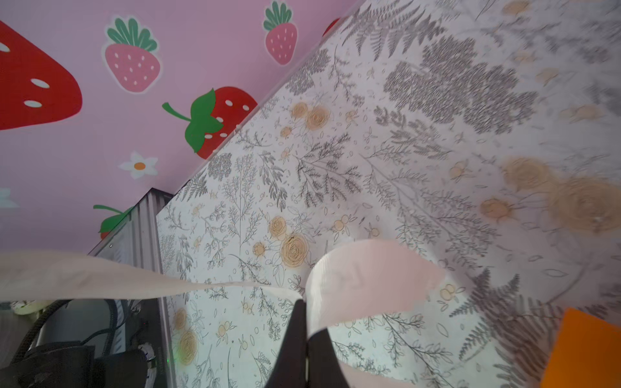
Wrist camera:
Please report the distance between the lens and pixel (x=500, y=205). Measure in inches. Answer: ~7.6 in
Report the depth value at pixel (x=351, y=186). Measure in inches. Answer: ~10.5 in
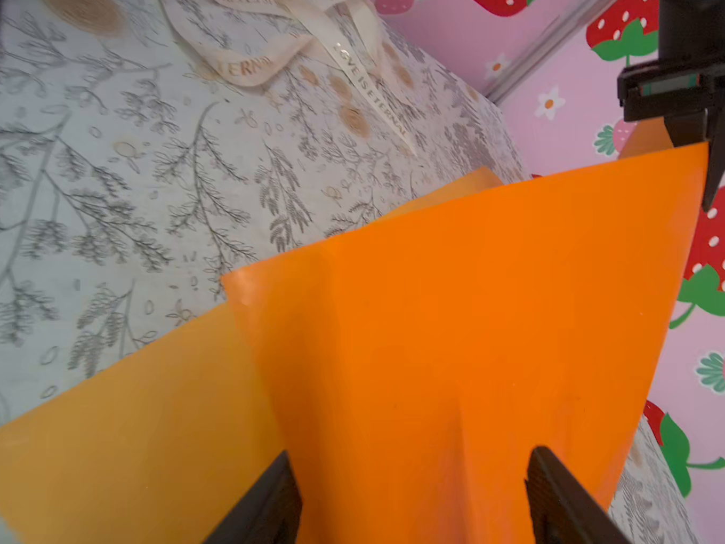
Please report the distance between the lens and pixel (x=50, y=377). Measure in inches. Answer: ~6.2 in
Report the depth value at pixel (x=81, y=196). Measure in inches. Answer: ~7.5 in
